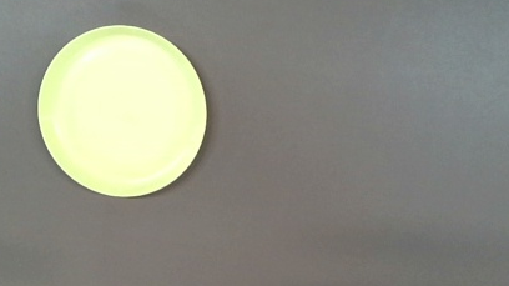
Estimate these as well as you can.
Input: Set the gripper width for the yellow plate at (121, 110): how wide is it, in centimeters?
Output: 18.7 centimeters
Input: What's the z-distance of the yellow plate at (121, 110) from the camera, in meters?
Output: 0.538 meters
